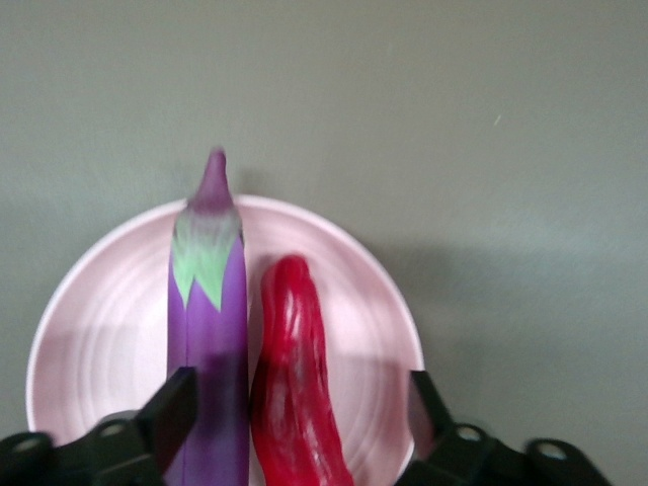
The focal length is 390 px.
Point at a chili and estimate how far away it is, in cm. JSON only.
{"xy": [295, 345], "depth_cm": 18.8}
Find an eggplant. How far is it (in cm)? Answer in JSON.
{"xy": [208, 335], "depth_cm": 17.0}
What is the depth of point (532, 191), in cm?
23.3
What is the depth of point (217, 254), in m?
0.173
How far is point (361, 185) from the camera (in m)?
0.227
